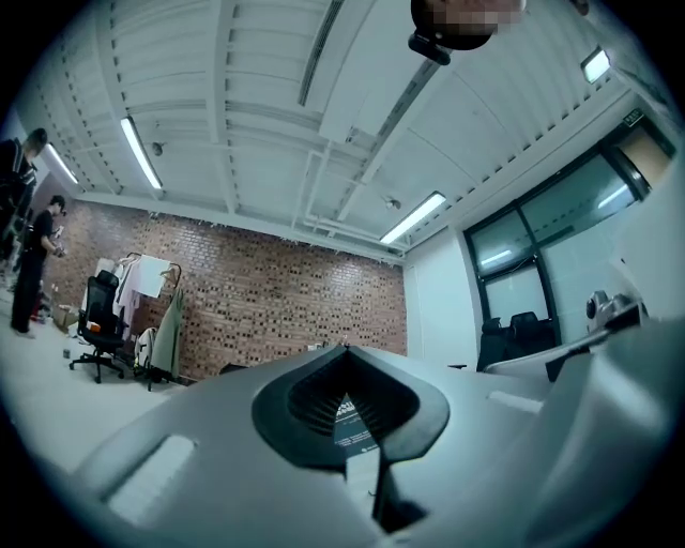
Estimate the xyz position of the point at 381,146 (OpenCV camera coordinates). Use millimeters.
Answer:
(379, -1260, 1365)

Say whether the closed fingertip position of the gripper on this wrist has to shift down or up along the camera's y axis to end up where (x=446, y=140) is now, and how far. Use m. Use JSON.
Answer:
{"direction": "up", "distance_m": 1.481}

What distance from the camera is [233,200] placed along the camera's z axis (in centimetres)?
216.2

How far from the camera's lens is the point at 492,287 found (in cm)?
181.7

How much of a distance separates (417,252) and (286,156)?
2.677m

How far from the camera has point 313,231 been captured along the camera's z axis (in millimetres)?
2710

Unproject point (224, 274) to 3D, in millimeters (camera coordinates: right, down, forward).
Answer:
(-1714, 57, 1992)

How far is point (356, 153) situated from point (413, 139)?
2.140 feet

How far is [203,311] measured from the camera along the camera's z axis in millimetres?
1726

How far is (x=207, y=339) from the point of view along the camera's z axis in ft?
5.362

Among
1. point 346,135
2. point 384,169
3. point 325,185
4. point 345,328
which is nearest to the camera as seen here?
point 346,135

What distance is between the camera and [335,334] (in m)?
2.331

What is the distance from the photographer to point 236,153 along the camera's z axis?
60.39 inches

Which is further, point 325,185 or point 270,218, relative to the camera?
point 270,218

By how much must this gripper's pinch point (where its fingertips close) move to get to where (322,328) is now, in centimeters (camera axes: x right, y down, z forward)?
(-32.4, 80.0, 218.2)

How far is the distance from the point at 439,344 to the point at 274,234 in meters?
3.103

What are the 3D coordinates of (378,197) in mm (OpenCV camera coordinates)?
(496, -1059, 2181)

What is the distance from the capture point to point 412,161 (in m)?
1.609

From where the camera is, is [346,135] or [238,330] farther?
[238,330]

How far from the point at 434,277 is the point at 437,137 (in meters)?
2.012

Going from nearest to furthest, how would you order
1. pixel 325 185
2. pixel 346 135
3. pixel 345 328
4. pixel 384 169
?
pixel 346 135, pixel 384 169, pixel 325 185, pixel 345 328

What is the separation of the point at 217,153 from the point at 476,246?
3833 millimetres

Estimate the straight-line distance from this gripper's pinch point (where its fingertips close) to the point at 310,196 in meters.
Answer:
2.134

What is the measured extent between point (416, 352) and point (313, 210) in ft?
9.755

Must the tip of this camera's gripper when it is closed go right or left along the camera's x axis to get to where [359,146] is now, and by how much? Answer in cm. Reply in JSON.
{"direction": "right", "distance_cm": 15.9}

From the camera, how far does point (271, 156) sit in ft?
5.367

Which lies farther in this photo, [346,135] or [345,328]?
[345,328]
